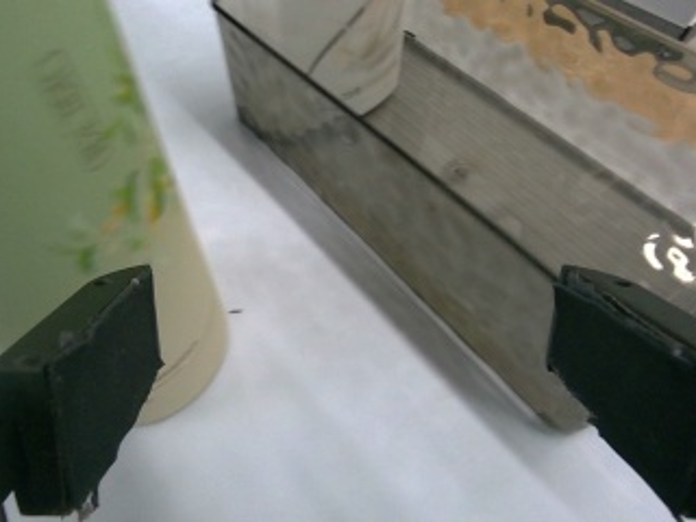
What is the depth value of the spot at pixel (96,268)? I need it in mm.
109
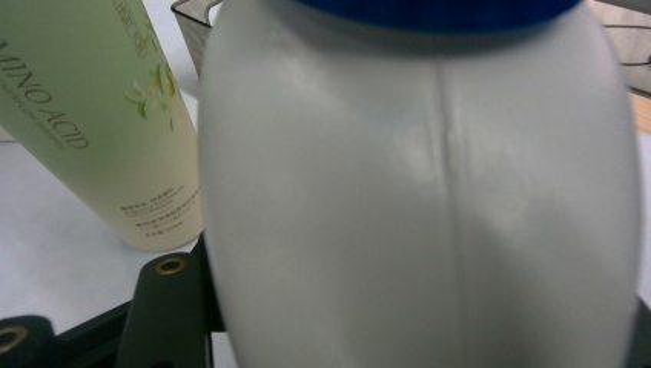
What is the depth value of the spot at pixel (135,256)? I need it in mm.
234
